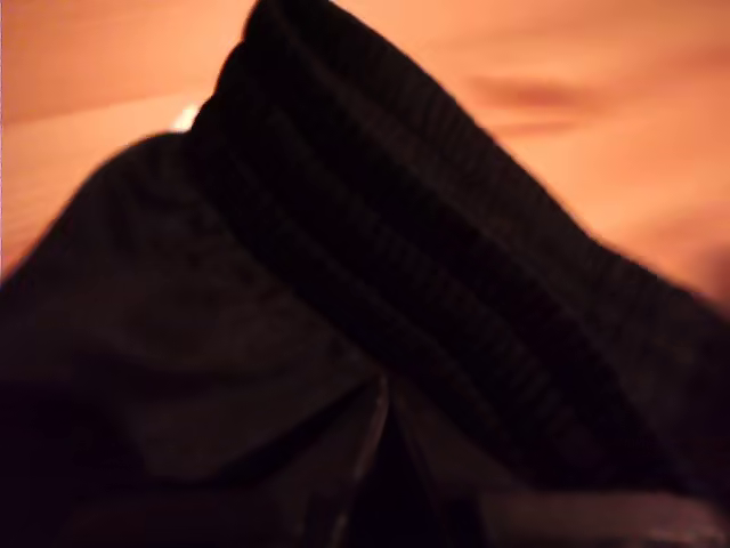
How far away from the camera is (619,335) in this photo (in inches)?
6.52

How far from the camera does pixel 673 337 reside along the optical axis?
0.576 ft

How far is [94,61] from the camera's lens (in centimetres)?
16.8

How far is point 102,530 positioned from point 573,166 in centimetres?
19.1

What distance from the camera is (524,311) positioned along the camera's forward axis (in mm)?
147

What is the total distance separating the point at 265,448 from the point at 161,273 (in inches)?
2.17

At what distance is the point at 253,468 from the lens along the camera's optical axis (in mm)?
128

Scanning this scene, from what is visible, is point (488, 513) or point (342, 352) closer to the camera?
point (488, 513)

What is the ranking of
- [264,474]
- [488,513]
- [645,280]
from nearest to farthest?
[488,513] < [264,474] < [645,280]

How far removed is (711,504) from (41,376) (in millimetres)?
186

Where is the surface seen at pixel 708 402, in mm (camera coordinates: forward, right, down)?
(171, 109, 39)

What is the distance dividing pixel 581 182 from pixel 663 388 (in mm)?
80

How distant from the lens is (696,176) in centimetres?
21.2

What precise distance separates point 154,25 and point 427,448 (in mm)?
168

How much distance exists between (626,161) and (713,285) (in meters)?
0.06

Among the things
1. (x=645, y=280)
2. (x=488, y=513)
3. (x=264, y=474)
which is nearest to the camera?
(x=488, y=513)

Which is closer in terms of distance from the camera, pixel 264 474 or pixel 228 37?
pixel 264 474

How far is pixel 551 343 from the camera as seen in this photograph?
0.15 meters

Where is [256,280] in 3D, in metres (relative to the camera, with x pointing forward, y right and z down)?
(0.147, -0.035, -0.001)

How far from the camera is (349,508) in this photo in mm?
81

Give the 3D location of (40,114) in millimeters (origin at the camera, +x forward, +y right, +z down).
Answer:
(158, -103, -52)

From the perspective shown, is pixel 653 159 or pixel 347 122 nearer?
pixel 347 122

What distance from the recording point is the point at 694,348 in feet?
0.58
